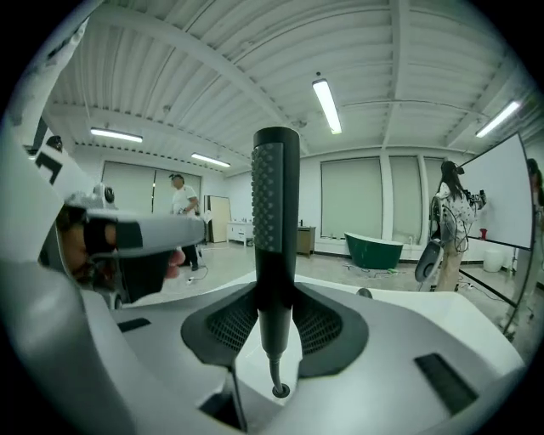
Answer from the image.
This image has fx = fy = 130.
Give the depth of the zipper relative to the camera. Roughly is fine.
not in frame
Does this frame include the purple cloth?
no
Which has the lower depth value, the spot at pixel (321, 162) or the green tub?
the green tub
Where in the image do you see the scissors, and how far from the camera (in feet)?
can't see any scissors
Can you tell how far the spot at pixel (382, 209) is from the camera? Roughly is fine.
approx. 8 ft
